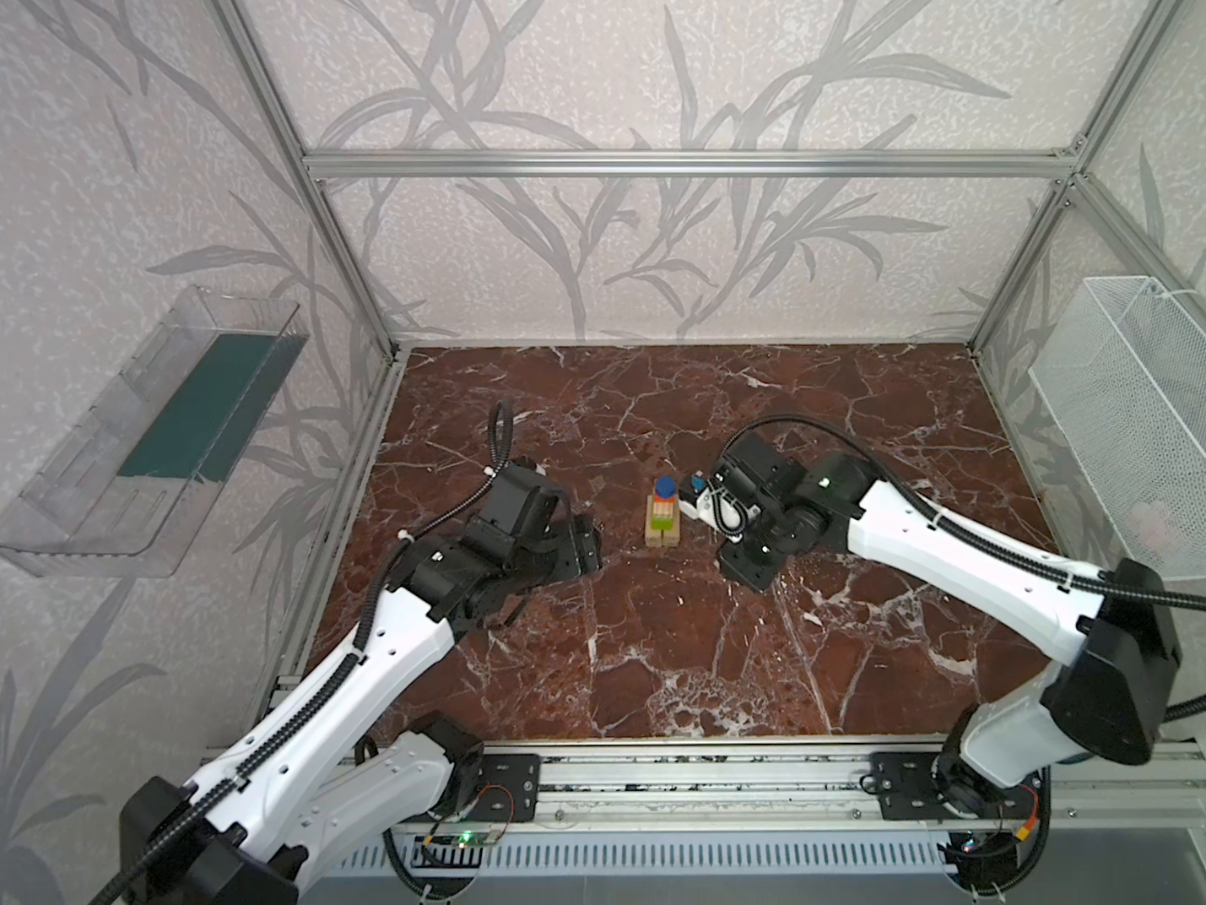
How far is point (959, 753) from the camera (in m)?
0.65
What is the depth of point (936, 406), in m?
1.15
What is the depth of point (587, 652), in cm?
86.2
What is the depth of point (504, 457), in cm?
59.9
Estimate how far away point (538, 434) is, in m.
1.11
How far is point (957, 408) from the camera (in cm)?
113.6
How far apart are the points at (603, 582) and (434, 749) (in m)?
0.34
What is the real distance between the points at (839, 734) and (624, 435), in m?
0.56
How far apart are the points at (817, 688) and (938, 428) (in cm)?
52.5
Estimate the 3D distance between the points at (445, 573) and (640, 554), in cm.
46.6
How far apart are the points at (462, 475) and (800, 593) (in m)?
0.58
